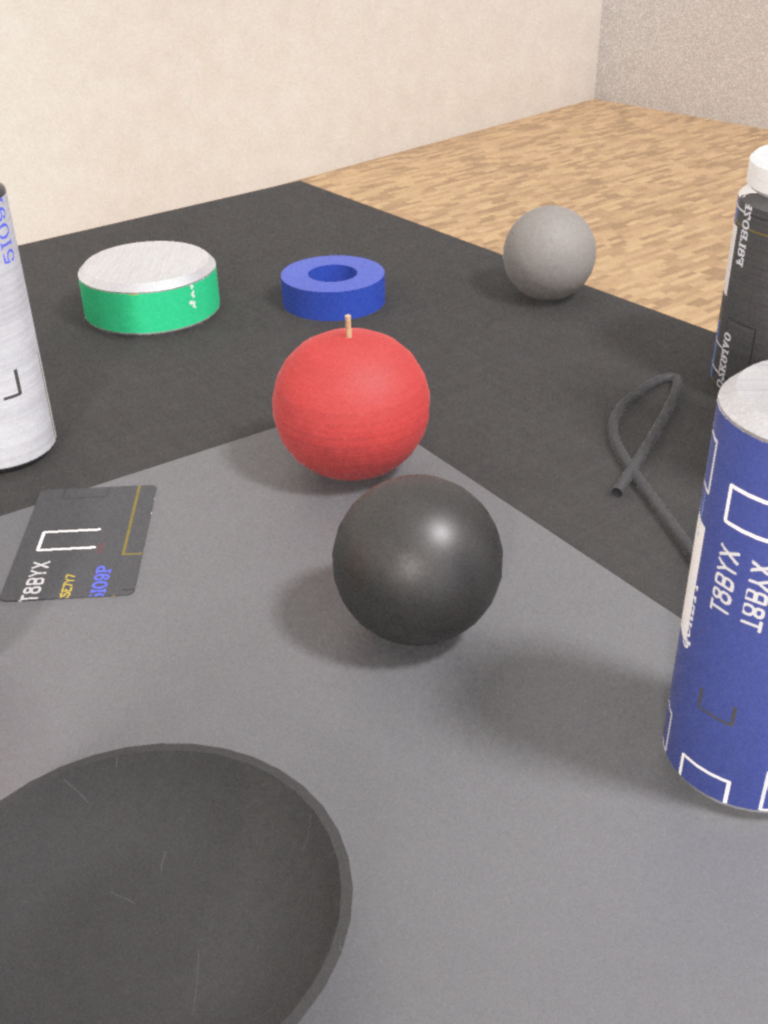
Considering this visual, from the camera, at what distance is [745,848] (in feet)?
1.08

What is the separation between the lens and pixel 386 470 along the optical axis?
499 mm

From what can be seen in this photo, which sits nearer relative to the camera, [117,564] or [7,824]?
[7,824]

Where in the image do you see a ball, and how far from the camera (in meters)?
[549, 252], 0.668 meters

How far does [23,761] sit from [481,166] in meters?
3.19

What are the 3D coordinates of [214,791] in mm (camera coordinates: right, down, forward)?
(-51, 85, 331)

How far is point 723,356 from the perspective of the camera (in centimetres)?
57.5

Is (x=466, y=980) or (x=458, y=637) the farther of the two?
(x=458, y=637)

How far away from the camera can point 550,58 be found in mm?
3813

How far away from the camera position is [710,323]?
7.454 ft

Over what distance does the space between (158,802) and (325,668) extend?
89mm

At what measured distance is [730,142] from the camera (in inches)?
137.83

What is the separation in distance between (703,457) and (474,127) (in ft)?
11.13

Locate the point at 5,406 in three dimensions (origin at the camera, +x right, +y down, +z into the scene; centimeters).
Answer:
(-17.7, -4.9, 51.1)

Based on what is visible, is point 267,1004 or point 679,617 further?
point 679,617

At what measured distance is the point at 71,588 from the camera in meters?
0.45

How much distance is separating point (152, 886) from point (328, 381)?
0.762ft

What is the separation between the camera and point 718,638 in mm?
312
